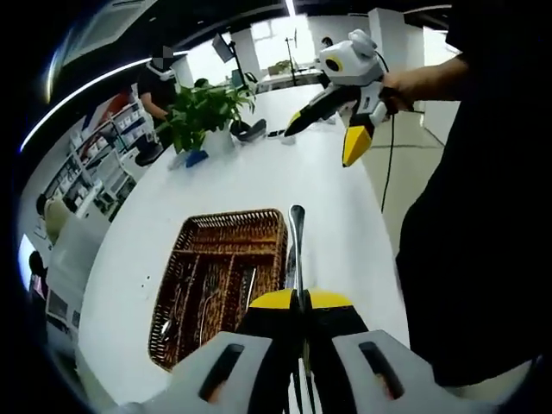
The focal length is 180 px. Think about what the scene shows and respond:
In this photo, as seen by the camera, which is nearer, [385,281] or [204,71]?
[385,281]

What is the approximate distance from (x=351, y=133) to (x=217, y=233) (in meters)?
0.359

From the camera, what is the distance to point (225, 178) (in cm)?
57.2

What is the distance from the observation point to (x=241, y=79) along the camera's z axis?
5.080ft

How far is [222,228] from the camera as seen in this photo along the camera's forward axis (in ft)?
1.366

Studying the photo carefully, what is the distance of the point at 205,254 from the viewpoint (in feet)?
1.078

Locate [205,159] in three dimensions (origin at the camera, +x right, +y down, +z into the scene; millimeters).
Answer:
(-382, -230, 717)

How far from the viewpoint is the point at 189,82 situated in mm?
3771

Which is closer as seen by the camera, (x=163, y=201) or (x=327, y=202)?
(x=327, y=202)

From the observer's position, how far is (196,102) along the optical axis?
0.503 meters

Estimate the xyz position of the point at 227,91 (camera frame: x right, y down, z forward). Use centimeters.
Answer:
(-22.5, -41.8, 50.3)

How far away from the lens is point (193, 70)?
11.556ft

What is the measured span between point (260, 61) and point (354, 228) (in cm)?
520.9

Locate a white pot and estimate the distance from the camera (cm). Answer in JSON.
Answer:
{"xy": [218, 145], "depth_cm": 67.9}

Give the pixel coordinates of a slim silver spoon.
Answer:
[297, 246]

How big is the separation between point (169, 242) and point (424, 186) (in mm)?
1721

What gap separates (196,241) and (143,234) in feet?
0.969

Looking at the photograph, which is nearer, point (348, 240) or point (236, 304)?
point (236, 304)

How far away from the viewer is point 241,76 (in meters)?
1.527
